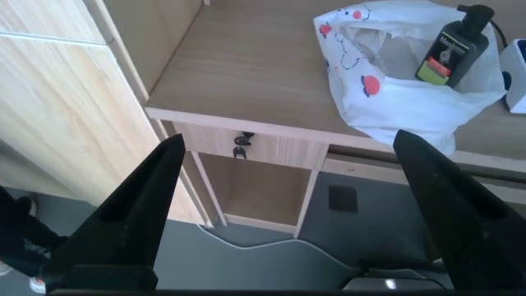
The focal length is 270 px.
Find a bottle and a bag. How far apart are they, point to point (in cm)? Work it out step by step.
Bottle: at (461, 43), depth ~ 40.3 cm
Bag: at (376, 35), depth ~ 53.9 cm
Offset across the image ~ 10.1 cm
Depth offset = 53.9 - 40.3 = 13.6 cm
Distance = sqrt(offset across the image**2 + depth offset**2) = sqrt(10.1**2 + 13.6**2) = 16.9 cm
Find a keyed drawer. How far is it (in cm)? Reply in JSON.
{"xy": [273, 149], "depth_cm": 52.2}
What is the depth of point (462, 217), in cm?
8.5
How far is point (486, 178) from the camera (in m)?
0.507
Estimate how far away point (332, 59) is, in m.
0.417
